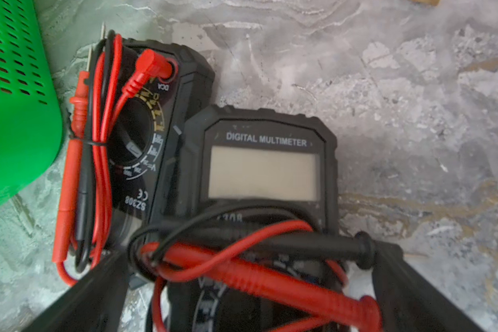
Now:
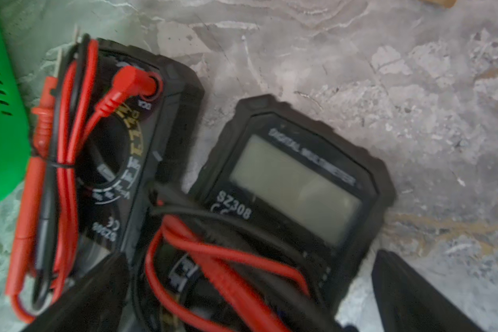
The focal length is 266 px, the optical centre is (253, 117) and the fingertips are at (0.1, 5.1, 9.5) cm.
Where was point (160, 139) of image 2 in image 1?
[178, 115]
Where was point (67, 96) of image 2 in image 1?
[99, 83]
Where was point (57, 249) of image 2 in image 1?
[95, 222]
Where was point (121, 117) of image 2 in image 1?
[144, 100]
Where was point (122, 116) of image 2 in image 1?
[145, 99]
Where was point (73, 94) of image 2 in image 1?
[103, 81]
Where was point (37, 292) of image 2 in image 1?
[78, 259]
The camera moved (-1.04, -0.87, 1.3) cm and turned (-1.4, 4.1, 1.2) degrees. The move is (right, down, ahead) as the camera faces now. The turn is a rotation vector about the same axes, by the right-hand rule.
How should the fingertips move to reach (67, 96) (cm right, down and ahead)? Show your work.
Match in image 1: (99, 83)
Lens distortion: small, but non-square pixels can throw off triangulation
Estimated depth ≈ 10.9 cm
Right of the camera = (x − centre x) × depth / focal length = (67 − 253) × 10.9 / 266 = -7.6 cm
Down from the camera = (y − centre y) × depth / focal length = (96 − 117) × 10.9 / 266 = -0.9 cm
Offset = (right, down, depth) − fingertips = (-7.6, -0.9, 10.9) − (0.1, 5.1, 9.5) = (-7.7, -6.0, 1.4) cm
If I closed now, would that point be between the fingertips? no
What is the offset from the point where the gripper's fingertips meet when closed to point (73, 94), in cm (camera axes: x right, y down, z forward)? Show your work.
Match in image 1: (103, 81)
Lens distortion: small, but non-square pixels can throw off triangulation
Estimated depth ≈ 10.9 cm
Right of the camera = (x − centre x) × depth / focal length = (73 − 253) × 10.9 / 266 = -7.4 cm
Down from the camera = (y − centre y) × depth / focal length = (94 − 117) × 10.9 / 266 = -0.9 cm
Offset = (right, down, depth) − fingertips = (-7.4, -0.9, 10.9) − (0.1, 5.1, 9.5) = (-7.5, -6.0, 1.4) cm
If I closed now, would that point be between the fingertips? no
